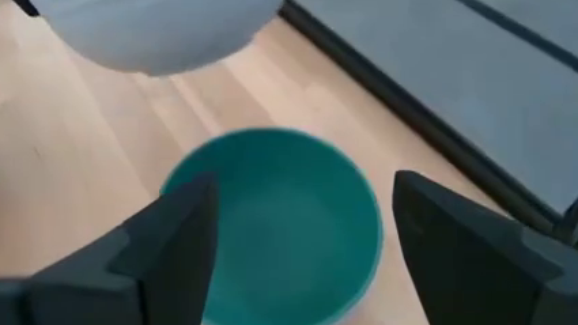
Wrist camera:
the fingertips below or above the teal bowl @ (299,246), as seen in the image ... Above.
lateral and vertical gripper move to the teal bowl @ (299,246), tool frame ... Right 1.5 cm / down 15.4 cm.
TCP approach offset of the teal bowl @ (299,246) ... 18.6 cm.
